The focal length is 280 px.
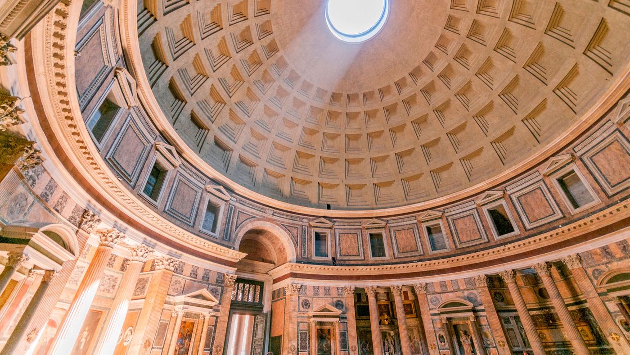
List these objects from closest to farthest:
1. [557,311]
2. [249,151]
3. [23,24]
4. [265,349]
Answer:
[23,24]
[557,311]
[265,349]
[249,151]

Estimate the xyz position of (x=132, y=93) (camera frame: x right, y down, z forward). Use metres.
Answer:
(-7.88, -3.61, 11.88)

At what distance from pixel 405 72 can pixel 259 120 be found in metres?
12.3

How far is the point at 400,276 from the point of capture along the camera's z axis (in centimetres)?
1919

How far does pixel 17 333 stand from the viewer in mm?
7180

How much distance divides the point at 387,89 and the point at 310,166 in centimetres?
919

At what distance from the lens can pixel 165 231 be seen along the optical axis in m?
13.5

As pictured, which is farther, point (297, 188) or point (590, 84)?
point (297, 188)

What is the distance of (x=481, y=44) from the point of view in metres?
18.8

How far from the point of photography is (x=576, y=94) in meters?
15.8

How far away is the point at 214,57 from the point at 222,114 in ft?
12.0

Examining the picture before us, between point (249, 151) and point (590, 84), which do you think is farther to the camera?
point (249, 151)

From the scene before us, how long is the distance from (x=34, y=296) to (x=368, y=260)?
17571mm

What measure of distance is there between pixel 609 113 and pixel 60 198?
77.9 feet

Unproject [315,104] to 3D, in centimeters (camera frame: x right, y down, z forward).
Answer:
(2, -622, 2345)

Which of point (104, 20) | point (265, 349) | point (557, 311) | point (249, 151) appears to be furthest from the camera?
point (249, 151)

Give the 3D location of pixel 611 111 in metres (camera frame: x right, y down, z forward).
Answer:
(14.80, -3.31, 13.76)

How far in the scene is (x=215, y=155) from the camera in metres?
18.9

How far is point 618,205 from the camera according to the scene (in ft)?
41.4

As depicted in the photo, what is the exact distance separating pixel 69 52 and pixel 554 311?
24.4m

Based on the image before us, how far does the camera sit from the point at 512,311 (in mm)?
16703

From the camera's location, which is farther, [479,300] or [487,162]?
[487,162]

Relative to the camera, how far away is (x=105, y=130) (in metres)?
10.7
